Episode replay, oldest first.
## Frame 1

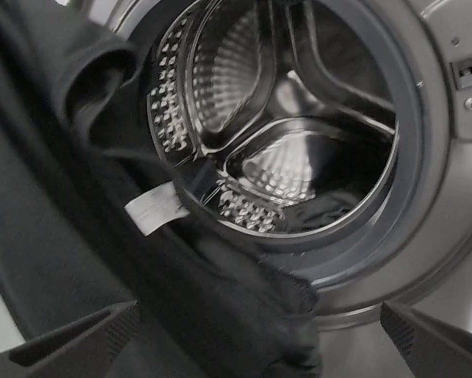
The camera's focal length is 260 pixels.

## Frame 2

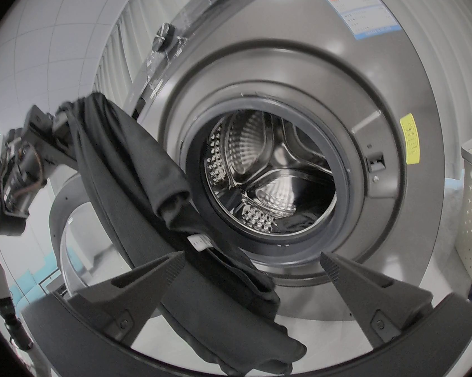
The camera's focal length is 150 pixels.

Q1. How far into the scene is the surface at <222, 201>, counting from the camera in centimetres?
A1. 51.4 centimeters

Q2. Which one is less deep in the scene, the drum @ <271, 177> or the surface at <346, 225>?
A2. the surface at <346, 225>

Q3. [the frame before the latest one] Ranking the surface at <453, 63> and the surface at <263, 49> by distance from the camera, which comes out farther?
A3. the surface at <263, 49>

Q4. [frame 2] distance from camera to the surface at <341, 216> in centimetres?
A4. 16.7 centimeters

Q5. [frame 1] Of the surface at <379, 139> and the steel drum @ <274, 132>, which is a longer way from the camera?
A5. the steel drum @ <274, 132>

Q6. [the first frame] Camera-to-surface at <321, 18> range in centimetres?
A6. 37.1 centimeters

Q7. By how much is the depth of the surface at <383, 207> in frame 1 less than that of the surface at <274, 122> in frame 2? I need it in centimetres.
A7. 23.4 centimeters

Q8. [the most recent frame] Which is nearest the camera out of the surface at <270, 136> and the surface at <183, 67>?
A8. the surface at <183, 67>

